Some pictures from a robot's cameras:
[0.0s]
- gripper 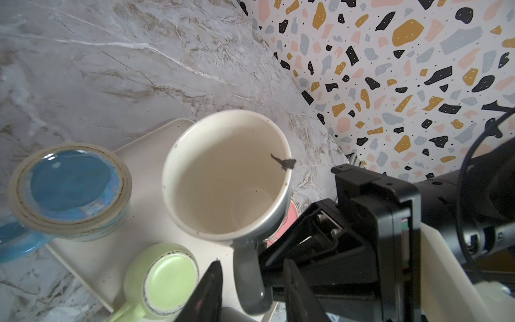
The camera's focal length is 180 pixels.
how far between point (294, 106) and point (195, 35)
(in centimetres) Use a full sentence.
Measured point to point, point (294, 106) and point (195, 35) are 34.8 centimetres apart.
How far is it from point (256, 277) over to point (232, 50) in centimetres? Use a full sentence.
The Euclidean distance from point (256, 277) to point (232, 50) measures 58.7 centimetres.
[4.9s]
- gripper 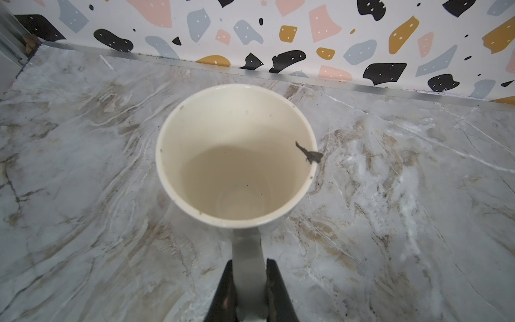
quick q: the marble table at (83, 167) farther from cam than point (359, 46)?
No
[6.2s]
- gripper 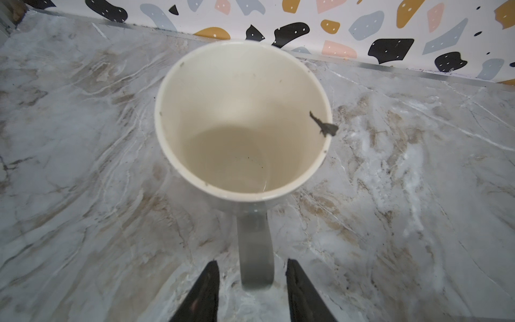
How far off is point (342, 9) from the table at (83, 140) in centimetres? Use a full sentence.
Taking depth into account, the table at (83, 140) and point (342, 9) are 32.4 centimetres apart.
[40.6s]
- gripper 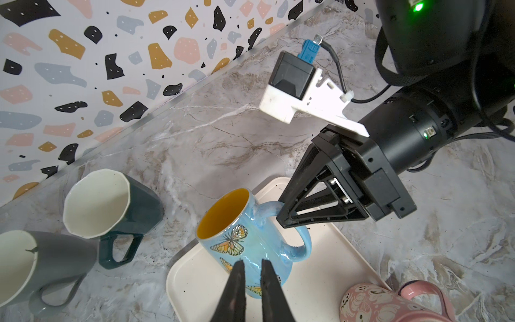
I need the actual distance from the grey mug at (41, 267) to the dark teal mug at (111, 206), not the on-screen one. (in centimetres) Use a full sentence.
The vector from the grey mug at (41, 267) to the dark teal mug at (111, 206) has a length of 9.4 centimetres.
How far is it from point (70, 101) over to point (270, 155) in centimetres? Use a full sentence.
Point (70, 101) and point (270, 155) sit about 37.5 centimetres from each other.
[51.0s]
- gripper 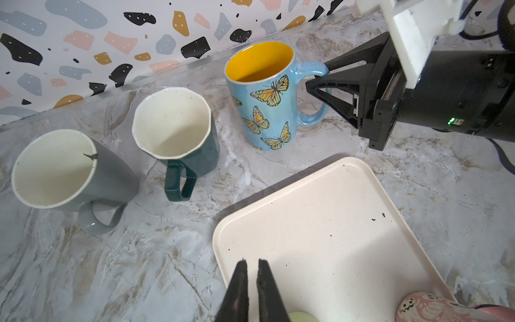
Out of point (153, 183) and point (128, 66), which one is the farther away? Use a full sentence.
Looking at point (153, 183) and point (128, 66), the one further back is point (128, 66).
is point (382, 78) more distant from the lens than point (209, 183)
No
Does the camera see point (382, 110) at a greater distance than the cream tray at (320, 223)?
No
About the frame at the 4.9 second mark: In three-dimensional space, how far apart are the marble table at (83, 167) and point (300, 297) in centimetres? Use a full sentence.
As the crow flies, the marble table at (83, 167) to point (300, 297) is 24.4 centimetres.
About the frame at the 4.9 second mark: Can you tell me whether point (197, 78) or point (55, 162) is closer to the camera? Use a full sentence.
In the depth comparison of point (197, 78) and point (55, 162), the closer one is point (55, 162).
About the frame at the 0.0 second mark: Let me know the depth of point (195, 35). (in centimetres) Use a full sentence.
Point (195, 35) has a depth from the camera of 47.6 centimetres.
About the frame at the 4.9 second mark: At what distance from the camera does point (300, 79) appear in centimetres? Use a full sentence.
The depth of point (300, 79) is 27.3 centimetres.
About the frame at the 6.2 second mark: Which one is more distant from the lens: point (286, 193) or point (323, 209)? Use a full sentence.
As for point (286, 193) and point (323, 209), the farther away is point (323, 209).
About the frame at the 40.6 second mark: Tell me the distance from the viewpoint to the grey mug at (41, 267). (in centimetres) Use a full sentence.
The grey mug at (41, 267) has a depth from the camera of 22.4 centimetres.
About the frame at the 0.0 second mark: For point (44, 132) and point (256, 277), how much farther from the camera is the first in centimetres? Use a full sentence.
Taking point (256, 277) as the reference, point (44, 132) is farther away by 16.4 centimetres.
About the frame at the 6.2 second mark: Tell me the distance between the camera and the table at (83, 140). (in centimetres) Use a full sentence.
As far as I can tell, the table at (83, 140) is 17.8 centimetres from the camera.
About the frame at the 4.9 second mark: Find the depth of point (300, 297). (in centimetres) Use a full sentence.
The camera is separated from point (300, 297) by 16.0 centimetres.
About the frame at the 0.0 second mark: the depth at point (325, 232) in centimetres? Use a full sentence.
As far as I can tell, point (325, 232) is 14.0 centimetres from the camera.
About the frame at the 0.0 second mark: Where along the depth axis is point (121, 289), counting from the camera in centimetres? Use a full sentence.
The distance between the lens and point (121, 289) is 24.7 centimetres.
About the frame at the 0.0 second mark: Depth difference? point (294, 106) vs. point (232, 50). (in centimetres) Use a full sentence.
How much farther point (294, 106) is than point (232, 50) from the camera: 8.5 centimetres.
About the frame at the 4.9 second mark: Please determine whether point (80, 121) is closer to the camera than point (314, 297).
No
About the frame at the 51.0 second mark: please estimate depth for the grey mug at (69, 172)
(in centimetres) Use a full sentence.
The distance between the lens and the grey mug at (69, 172) is 22.9 centimetres.
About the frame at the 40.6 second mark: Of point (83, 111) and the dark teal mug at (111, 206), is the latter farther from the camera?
No
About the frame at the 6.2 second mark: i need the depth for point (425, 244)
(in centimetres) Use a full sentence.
The distance between the lens and point (425, 244) is 17.4 centimetres.
